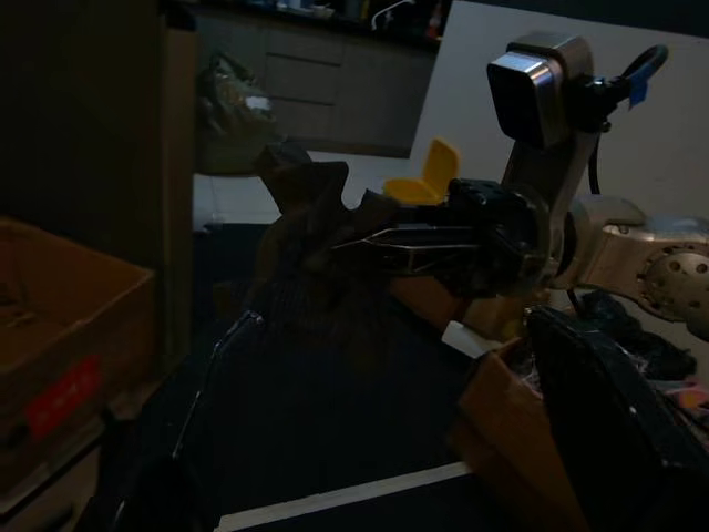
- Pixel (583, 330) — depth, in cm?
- ~9.3 cm
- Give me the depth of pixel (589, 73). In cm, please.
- ~19.8 cm
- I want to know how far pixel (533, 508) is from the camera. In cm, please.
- ~92.1 cm
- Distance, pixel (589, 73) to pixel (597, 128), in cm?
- ~2.4 cm
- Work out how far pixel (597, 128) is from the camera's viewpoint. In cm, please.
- ~19.8 cm
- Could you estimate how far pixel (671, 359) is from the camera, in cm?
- ~95.7 cm
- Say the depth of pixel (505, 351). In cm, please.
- ~94.4 cm
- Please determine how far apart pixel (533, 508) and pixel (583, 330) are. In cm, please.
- ~100.9 cm
